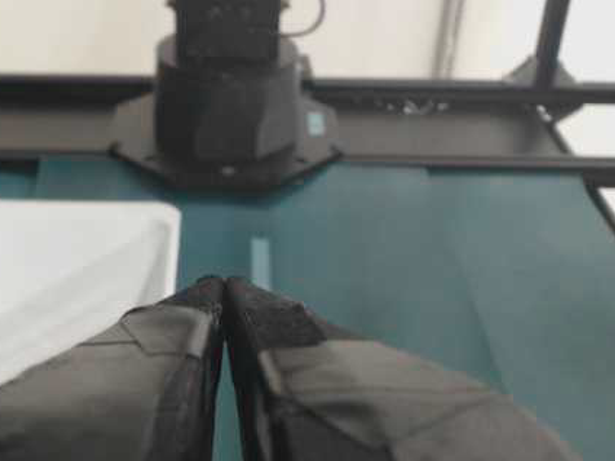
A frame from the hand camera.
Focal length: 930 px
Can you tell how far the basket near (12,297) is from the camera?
Roughly 54.0 centimeters from the viewpoint.
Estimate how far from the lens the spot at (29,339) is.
Around 55.7 centimeters.
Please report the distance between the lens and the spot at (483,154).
Close to 93.5 centimeters.
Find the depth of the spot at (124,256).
Maybe 53.8 centimeters.
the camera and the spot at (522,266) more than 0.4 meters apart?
yep
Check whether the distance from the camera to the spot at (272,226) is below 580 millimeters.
nope
